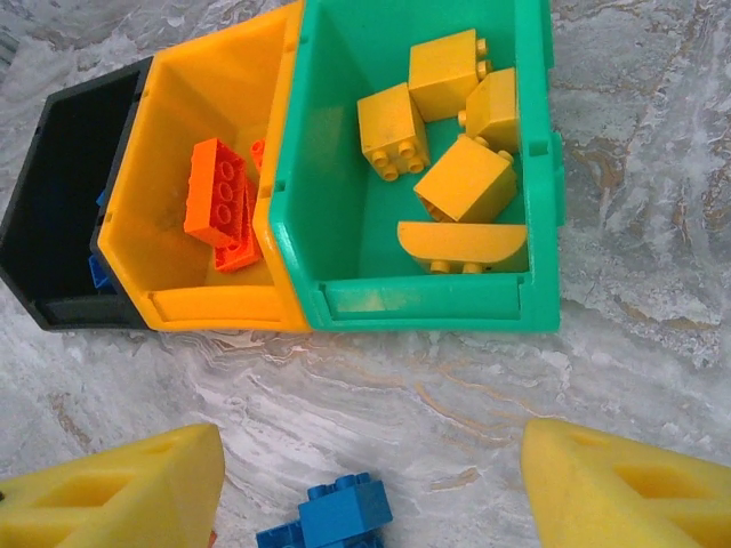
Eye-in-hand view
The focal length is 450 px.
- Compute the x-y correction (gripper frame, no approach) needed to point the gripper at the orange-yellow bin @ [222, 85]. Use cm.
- Left by 9.9cm, up by 6.0cm
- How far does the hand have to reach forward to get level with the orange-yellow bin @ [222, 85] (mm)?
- Approx. 261mm
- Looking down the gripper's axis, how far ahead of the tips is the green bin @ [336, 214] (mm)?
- Approx. 163mm
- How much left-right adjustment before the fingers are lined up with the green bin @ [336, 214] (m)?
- Left by 0.017m
